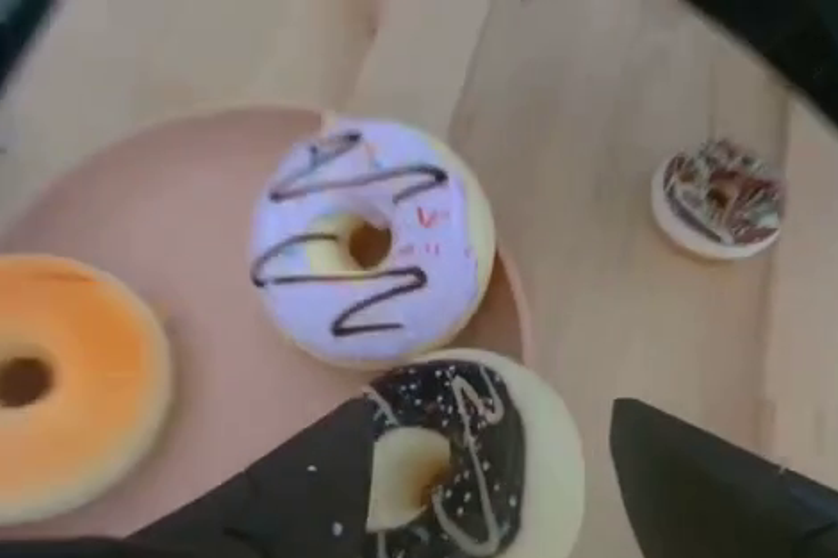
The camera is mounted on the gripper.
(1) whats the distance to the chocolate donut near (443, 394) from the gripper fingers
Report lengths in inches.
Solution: 1.2 in
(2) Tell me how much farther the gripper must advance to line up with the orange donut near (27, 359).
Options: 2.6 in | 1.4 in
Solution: 2.6 in
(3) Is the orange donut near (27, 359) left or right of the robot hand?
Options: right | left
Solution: left
